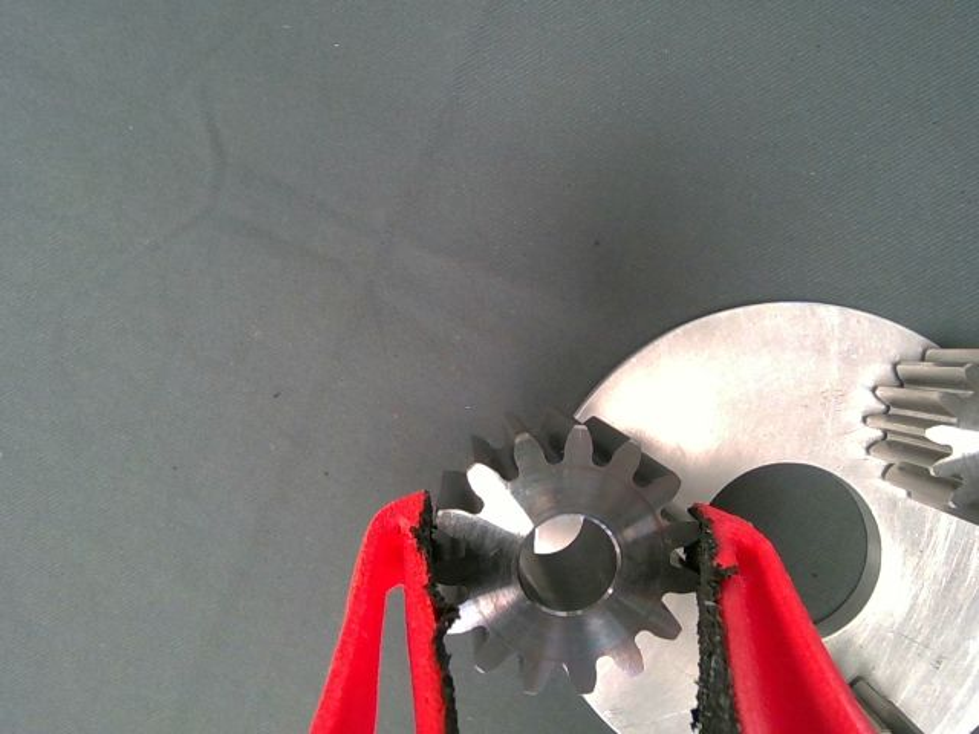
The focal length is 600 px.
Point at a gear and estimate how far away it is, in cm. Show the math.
Pixel: (559, 565)
Edges: (567, 418), (567, 670)
Span in the image = 670 - 418 = 252 px
Actual span ≈ 3.8 cm
Depth = focal length * actual span / span in the image = 600 * 3.8 / 252 = 9.0 cm
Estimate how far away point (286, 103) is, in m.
0.17
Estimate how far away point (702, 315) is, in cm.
16.4
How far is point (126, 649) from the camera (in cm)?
17.7
